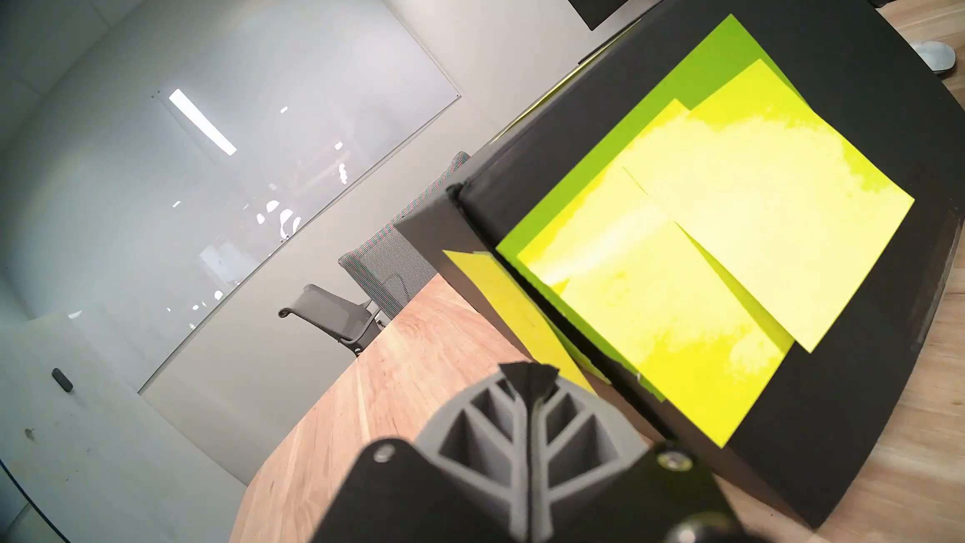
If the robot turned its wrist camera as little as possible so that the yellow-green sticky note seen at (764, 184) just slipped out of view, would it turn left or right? Left
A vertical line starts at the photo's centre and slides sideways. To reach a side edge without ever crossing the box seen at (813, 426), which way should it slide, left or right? Left
